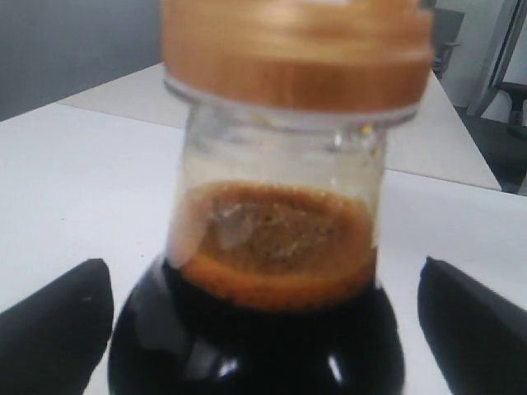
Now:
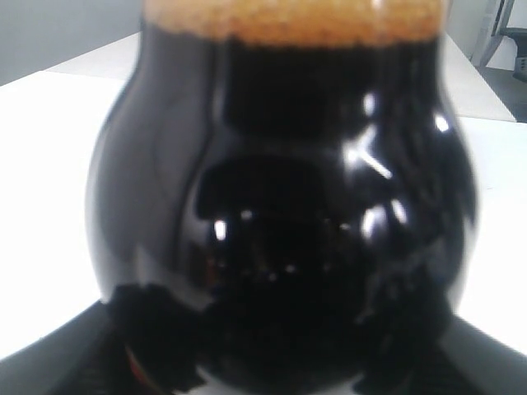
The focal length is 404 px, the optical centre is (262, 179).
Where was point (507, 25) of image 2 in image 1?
[503, 80]
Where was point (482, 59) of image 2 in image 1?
[478, 109]
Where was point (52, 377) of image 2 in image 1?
on the gripper
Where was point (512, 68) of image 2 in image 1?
[506, 121]
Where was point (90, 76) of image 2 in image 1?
[99, 113]
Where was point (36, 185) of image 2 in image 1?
[39, 228]
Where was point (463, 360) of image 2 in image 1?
on the gripper
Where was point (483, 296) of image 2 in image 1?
hidden
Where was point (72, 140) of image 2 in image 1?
[76, 181]
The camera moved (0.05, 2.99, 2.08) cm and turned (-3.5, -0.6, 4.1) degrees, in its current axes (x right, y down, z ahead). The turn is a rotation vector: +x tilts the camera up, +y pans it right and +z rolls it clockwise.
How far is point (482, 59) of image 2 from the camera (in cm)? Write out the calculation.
In image 1: (478, 109)
Lens distortion: small
Without the rotation = (478, 109) rotated by (3.5, 0.6, -4.1) degrees = (480, 67)
Disparity in y = 67 - 59 = 8 px, too small to triangulate
Depth by eye ≈ 184.7 cm
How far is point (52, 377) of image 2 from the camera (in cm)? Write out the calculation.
In image 1: it moves with the camera, so can't triangulate
Depth by eye ≈ 6.3 cm
